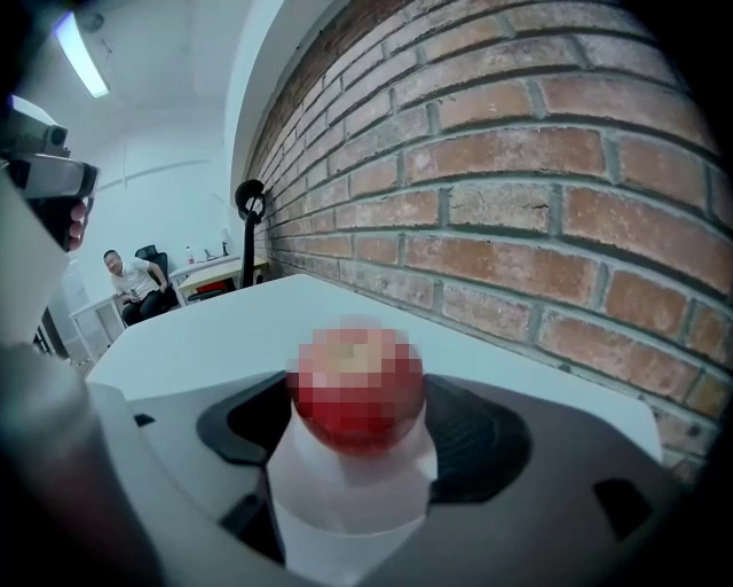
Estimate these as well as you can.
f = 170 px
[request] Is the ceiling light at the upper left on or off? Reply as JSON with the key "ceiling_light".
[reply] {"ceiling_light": "on"}
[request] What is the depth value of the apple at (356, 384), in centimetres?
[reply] About 6.4 centimeters
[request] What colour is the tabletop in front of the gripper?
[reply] The tabletop is white.
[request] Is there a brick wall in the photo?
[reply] Yes, there is a brick wall beside the table.
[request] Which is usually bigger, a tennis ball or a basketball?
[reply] A basketball is usually bigger than a tennis ball.
